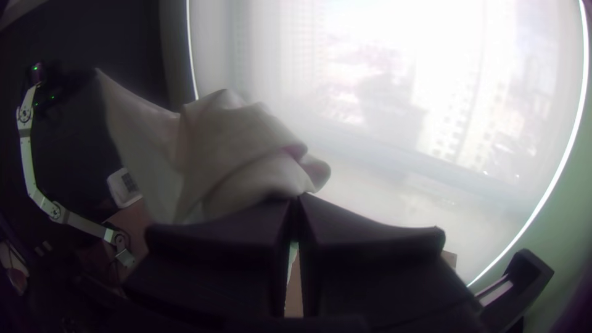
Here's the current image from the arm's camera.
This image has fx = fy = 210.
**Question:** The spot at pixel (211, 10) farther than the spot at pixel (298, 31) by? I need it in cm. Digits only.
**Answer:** 20

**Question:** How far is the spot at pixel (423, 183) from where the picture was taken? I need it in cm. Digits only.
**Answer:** 66

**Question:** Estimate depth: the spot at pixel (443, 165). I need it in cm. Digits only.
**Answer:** 59

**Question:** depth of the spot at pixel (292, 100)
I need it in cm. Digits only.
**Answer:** 84

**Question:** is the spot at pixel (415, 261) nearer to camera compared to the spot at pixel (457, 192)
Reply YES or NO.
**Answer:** YES.

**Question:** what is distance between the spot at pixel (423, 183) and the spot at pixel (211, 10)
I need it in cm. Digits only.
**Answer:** 126

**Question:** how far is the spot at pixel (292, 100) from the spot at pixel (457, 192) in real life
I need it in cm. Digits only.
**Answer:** 73

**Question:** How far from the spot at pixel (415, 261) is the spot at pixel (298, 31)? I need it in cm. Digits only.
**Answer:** 78

